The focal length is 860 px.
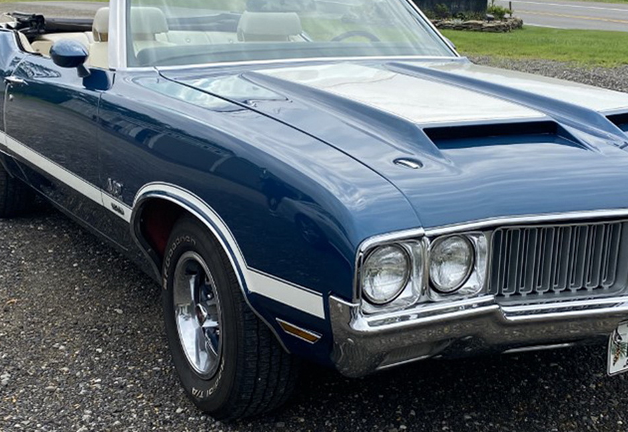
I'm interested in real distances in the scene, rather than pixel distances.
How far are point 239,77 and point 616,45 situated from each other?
13.2 metres

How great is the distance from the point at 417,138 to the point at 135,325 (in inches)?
68.3

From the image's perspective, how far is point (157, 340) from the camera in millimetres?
3684

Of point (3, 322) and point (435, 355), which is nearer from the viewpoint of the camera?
point (435, 355)

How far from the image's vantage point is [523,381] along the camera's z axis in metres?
3.25

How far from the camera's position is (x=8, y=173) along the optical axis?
16.4 feet

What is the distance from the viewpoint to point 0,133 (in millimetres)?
4766

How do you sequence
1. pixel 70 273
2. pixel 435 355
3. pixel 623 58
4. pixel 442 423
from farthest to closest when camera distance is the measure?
pixel 623 58 > pixel 70 273 > pixel 442 423 > pixel 435 355

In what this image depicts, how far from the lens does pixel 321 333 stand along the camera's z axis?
2383 mm

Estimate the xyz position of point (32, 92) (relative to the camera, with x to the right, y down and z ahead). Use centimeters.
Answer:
(-135, -60, 423)

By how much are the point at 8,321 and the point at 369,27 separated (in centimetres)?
219

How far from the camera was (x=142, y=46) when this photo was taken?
12.3 ft

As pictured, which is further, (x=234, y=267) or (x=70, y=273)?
(x=70, y=273)

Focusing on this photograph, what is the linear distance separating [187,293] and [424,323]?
1076 mm

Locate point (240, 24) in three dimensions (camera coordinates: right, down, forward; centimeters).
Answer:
(-34, -89, 399)

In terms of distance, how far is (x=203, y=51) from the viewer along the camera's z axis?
3.82m

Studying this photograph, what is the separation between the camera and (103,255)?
4.73 metres

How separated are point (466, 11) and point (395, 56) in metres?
15.4

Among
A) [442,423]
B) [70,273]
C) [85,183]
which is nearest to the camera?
[442,423]

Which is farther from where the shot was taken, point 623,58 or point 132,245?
point 623,58

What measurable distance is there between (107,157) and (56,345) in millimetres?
829

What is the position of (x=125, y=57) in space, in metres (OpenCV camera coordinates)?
(-0.80, -0.68, 3.71)

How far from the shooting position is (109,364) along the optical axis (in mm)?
3473
